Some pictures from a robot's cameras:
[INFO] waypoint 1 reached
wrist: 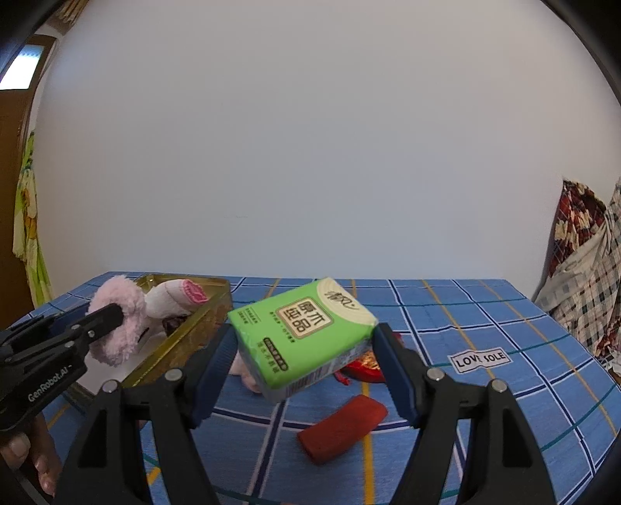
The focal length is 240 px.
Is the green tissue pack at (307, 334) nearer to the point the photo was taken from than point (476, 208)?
yes

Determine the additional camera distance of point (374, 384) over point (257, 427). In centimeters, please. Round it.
5 cm

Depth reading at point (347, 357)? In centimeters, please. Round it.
11 cm

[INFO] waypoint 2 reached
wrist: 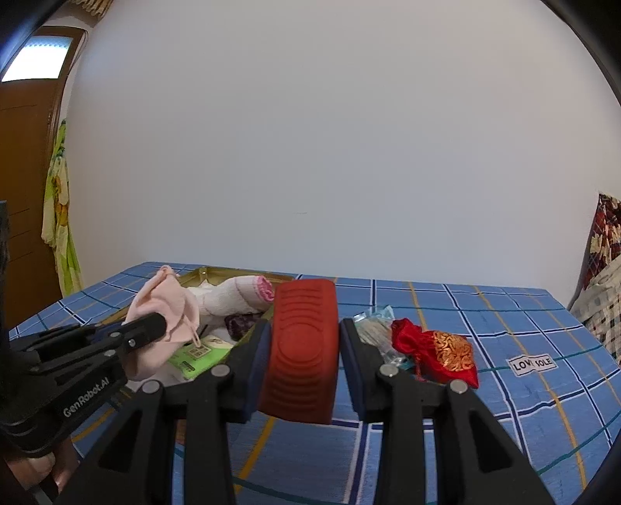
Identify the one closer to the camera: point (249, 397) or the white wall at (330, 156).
point (249, 397)

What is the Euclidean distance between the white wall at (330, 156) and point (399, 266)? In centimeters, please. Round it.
27 cm

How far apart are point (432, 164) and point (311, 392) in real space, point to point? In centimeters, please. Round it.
46 cm

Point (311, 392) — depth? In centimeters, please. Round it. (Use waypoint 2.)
10 cm

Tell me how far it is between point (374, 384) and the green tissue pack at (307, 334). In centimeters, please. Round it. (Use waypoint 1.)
15 cm

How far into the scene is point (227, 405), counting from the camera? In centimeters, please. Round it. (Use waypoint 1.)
18 cm

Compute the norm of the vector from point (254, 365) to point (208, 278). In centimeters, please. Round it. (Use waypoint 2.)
38 cm

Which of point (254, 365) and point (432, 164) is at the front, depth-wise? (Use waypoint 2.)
point (254, 365)

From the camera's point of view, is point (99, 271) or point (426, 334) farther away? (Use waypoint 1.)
point (99, 271)

